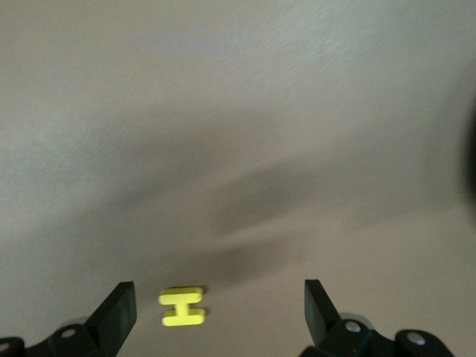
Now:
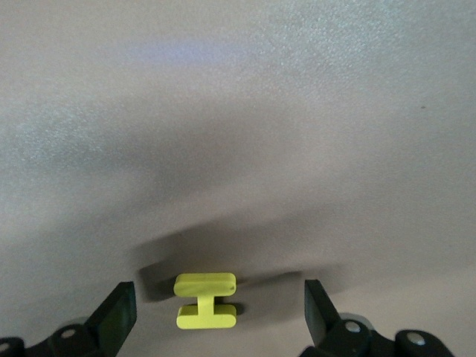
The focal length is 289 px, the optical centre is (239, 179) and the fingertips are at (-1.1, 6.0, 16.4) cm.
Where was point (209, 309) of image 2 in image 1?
[184, 311]
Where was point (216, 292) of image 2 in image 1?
[188, 301]
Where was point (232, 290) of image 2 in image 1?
[199, 298]
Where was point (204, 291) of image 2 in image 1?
[180, 300]
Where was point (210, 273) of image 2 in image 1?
[184, 287]
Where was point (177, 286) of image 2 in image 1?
[161, 298]
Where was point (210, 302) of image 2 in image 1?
[184, 307]
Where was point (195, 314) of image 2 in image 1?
[175, 316]
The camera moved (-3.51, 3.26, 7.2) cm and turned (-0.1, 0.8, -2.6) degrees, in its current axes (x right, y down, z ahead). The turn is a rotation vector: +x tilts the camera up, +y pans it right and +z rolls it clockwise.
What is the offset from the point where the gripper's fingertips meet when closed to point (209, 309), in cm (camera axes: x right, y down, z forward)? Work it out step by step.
Same point in image 1: (184, 311)
Lens distortion: small
With the camera's turn undone = (184, 311) rotated by (0.1, -0.8, 2.6) degrees = (174, 308)
Parallax in x = 174 − 209 = -35 px
Pixels from centre = 174 − 239 = -65 px
Depth = (focal length × move right − pixels from centre × move ahead) / parallax = (289 × (-3.51) − (-65) × 7.2) / (-35) = (-1014.39 − (-468)) / (-35) = -546.39 / (-35) = 15.6 cm
Right of the camera = (x − centre x) × depth / focal length = (209 − 239) × 15.6 / 289 = -1.6 cm
Down from the camera = (y − centre y) × depth / focal length = (309 − 179) × 15.6 / 289 = 7.0 cm
Offset = (right, down, depth) − fingertips = (-1.6, 7.0, 15.6) − (-1.1, 6.0, 16.4) = (-0.5, 1.0, -0.8) cm
Between the fingers? yes
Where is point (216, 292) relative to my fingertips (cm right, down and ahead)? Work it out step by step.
Same point in image 1: (188, 301)
Lens distortion: small
With the camera's turn undone = (188, 301) rotated by (0.1, -0.8, 2.6) degrees = (178, 298)
Parallax in x = 178 − 216 = -38 px
Pixels from centre = 178 − 239 = -61 px
Depth = (focal length × move right − pixels from centre × move ahead) / parallax = (289 × (-3.51) − (-61) × 7.2) / (-38) = (-1014.39 − (-439.2)) / (-38) = -575.19 / (-38) = 15.1 cm
Right of the camera = (x − centre x) × depth / focal length = (216 − 239) × 15.1 / 289 = -1.2 cm
Down from the camera = (y − centre y) × depth / focal length = (292 − 179) × 15.1 / 289 = 5.9 cm
Offset = (right, down, depth) − fingertips = (-1.2, 5.9, 15.1) − (-1.1, 6.0, 16.4) = (-0.1, -0.1, -1.3) cm
Between the fingers? yes
